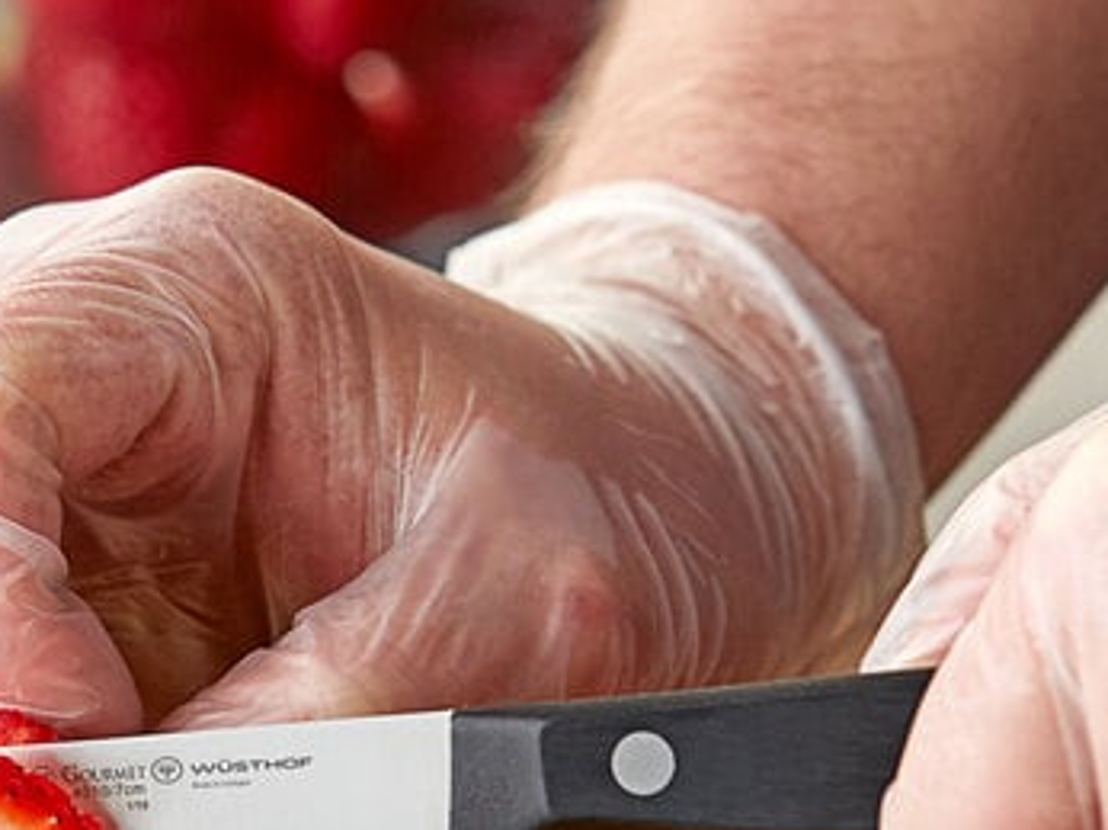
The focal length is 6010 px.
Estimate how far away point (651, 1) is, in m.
0.891
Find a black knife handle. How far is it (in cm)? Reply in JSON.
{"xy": [683, 761], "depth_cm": 70.1}
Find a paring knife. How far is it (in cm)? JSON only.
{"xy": [469, 777], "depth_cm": 70.7}
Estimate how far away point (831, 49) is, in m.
0.859
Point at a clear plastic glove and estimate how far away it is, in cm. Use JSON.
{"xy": [289, 479], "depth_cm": 75.0}
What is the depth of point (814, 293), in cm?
82.9
